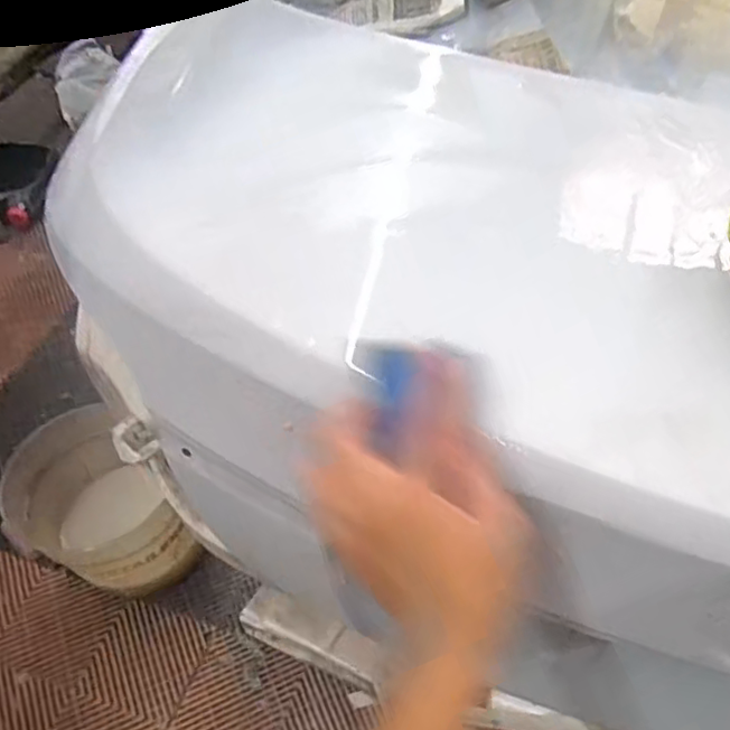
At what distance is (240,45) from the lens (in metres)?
0.643

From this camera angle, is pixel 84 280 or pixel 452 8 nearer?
pixel 84 280

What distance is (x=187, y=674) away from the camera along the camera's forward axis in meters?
1.320

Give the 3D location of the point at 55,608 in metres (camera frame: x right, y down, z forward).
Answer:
(-0.616, 0.501, 1.417)

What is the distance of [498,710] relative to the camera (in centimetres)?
67.8

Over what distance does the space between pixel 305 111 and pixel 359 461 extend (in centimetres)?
35.7

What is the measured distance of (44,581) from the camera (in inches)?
57.13

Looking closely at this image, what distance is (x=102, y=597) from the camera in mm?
1425

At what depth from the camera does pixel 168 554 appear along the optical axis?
1.319 metres

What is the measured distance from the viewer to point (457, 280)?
480 mm

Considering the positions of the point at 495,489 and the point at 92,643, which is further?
the point at 92,643

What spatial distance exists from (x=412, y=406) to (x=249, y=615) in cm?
67.9

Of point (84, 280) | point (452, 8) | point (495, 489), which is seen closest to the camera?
point (495, 489)

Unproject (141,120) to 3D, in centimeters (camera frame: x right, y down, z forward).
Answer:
(-17.2, -18.9, 60.0)

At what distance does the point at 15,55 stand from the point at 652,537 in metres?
2.543

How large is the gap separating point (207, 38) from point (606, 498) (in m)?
0.526

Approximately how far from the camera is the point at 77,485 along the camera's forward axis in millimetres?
1406

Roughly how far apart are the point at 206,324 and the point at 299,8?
343mm

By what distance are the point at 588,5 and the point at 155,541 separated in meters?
1.118

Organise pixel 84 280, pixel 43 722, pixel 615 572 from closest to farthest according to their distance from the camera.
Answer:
1. pixel 615 572
2. pixel 84 280
3. pixel 43 722

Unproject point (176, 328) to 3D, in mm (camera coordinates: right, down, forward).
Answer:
(-128, -21, 505)

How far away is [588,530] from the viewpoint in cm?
38.1
